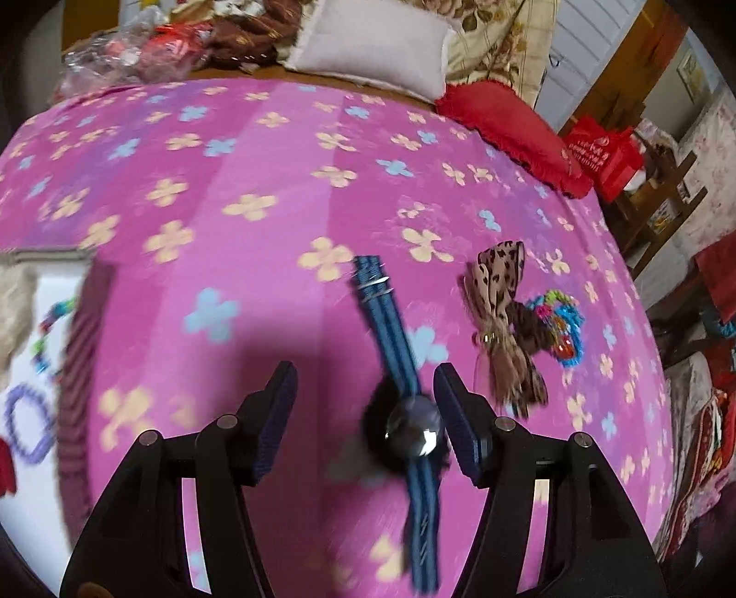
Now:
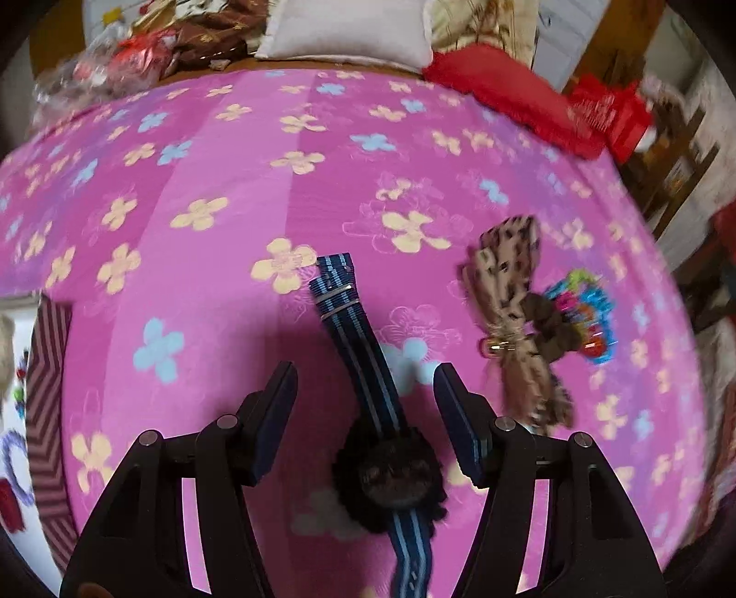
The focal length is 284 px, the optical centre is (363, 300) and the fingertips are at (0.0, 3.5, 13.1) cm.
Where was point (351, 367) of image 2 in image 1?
[382, 340]
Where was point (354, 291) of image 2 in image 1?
[386, 284]
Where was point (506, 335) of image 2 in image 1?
[495, 329]
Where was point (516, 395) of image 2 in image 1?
[502, 378]
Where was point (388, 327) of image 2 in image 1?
[406, 315]
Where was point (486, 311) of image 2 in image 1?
[480, 311]
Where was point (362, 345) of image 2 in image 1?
[391, 324]
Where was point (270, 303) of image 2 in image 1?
[316, 287]
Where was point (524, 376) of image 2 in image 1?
[508, 362]
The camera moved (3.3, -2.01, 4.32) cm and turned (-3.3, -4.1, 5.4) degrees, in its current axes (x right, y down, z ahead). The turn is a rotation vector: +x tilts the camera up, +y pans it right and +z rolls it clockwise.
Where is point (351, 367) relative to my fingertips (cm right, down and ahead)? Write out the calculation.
Match in image 1: (382, 340)
Lens distortion: small
Without the rotation = (382, 340) rotated by (3.3, 4.1, -5.4) degrees = (405, 321)
Shift in x = 405 - 351 = 54 px
Pixels from centre = 405 - 363 = 42 px
Depth = (focal length * move right - pixels from centre * move ahead) / shift = (284 * 3.3 - 42 * 4.32) / 54 = (937.2 - 181.44) / 54 = 755.76 / 54 = 14.0 cm
Right of the camera = (x - centre x) * depth / focal length = (351 - 363) * 14.0 / 284 = -0.6 cm
Down from the camera = (y - centre y) * depth / focal length = (367 - 300) * 14.0 / 284 = 3.3 cm
Offset = (right, down, depth) - fingertips = (-0.6, 3.3, 14.0) - (0.0, 3.5, 13.1) = (-0.6, -0.2, 0.9) cm
If I closed now, would that point be between the fingertips? maybe
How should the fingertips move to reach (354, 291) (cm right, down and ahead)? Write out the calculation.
Match in image 1: (386, 284)
Lens distortion: small
Without the rotation = (386, 284) rotated by (3.3, 4.1, -5.4) degrees = (404, 264)
Shift in x = 404 - 354 = 50 px
Pixels from centre = 404 - 363 = 41 px
Depth = (focal length * move right - pixels from centre * move ahead) / shift = (284 * 3.3 - 41 * 4.32) / 50 = (937.2 - 177.12) / 50 = 760.08 / 50 = 15.2 cm
Right of the camera = (x - centre x) * depth / focal length = (354 - 363) * 15.2 / 284 = -0.5 cm
Down from the camera = (y - centre y) * depth / focal length = (291 - 300) * 15.2 / 284 = -0.5 cm
Offset = (right, down, depth) - fingertips = (-0.5, -0.5, 15.2) - (0.0, 3.5, 13.1) = (-0.5, -4.0, 2.1) cm
If I closed now, would that point be between the fingertips? no
